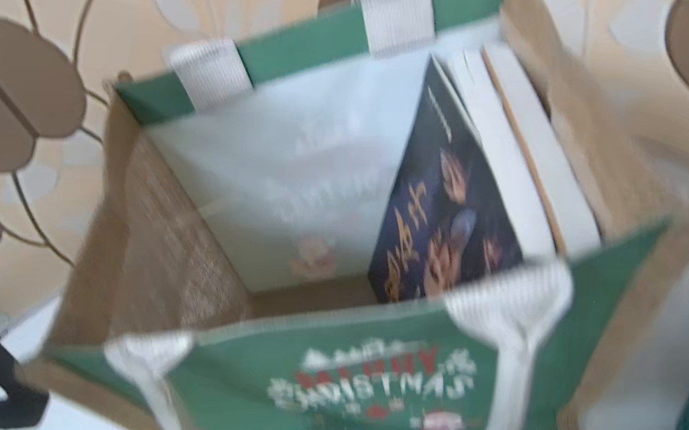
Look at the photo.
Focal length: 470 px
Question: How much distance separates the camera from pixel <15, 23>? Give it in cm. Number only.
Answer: 46.5

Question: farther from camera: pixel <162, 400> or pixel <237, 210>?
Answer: pixel <237, 210>

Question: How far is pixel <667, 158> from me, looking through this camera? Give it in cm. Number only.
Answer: 48.3

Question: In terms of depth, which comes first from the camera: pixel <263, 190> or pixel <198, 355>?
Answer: pixel <198, 355>

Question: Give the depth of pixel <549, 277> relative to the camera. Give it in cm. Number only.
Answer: 15.1

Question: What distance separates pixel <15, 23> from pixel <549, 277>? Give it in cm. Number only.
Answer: 54.7

